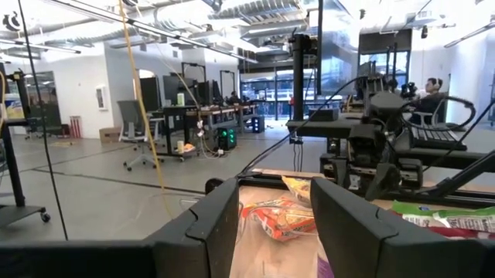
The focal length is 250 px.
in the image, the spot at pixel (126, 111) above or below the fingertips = above
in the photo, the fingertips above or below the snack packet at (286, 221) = above
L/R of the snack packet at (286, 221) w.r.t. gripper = right
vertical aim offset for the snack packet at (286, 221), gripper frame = 24 cm down
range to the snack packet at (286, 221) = 46 cm
